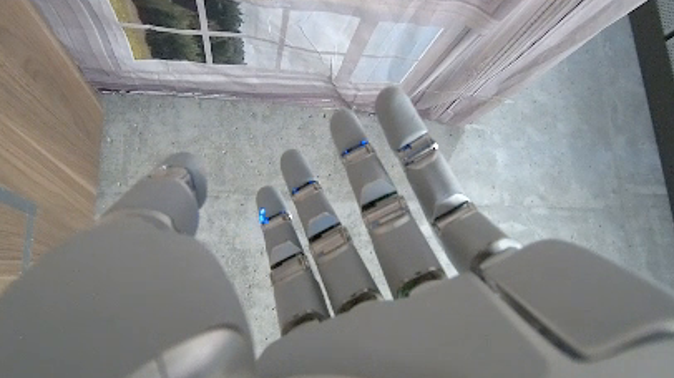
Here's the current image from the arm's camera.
The range from the camera to the spot at <122, 183> is 76.1 cm.
From where the picture was taken, the spot at <444, 111> is about 90.5 cm away.
From the spot at <540, 138> to the spot at <122, 183> it is 107.6 cm.
The range from the camera to the spot at <53, 63> is 56.7 cm.
